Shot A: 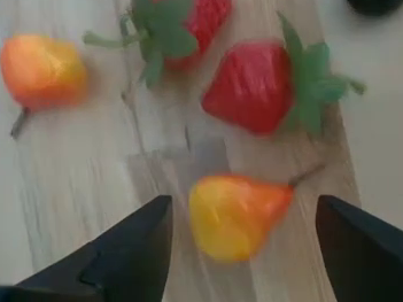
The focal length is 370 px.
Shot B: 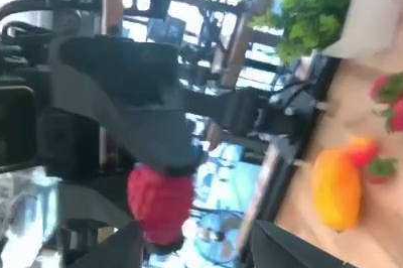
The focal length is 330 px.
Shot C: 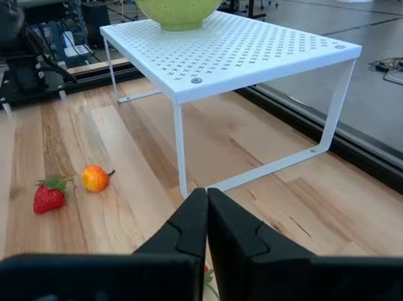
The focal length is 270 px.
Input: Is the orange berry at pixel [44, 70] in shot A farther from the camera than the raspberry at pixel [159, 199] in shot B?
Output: Yes
